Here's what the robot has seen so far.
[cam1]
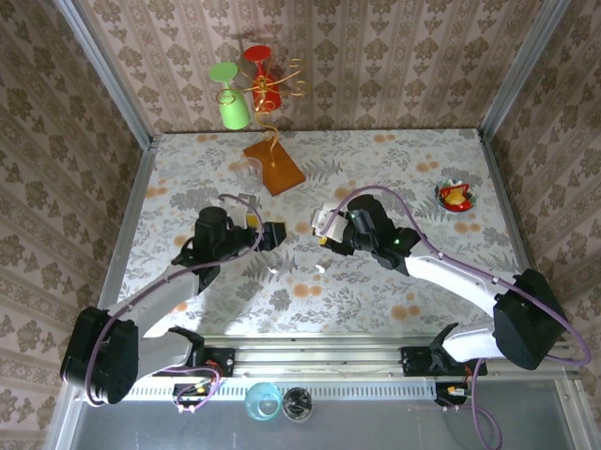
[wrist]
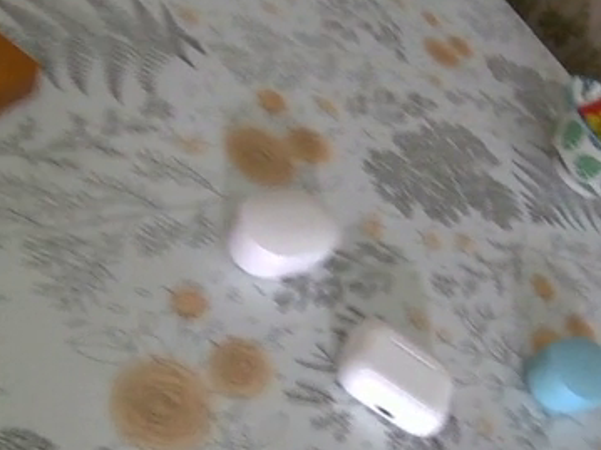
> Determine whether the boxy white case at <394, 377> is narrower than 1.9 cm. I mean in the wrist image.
no
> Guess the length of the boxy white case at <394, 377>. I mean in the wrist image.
5.8 cm
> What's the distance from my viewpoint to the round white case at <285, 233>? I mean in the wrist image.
31.7 cm
